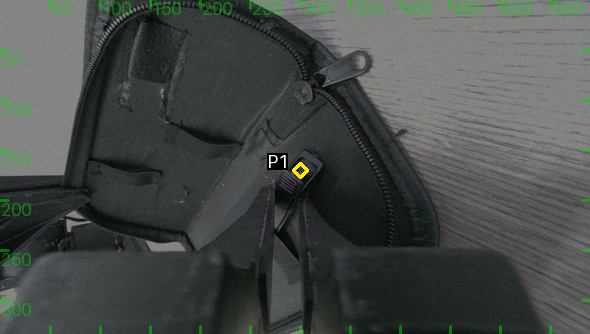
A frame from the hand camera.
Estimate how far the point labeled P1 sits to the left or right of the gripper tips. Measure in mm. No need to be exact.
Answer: 5 mm right
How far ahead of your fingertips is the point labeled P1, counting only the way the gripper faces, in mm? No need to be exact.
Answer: 11 mm
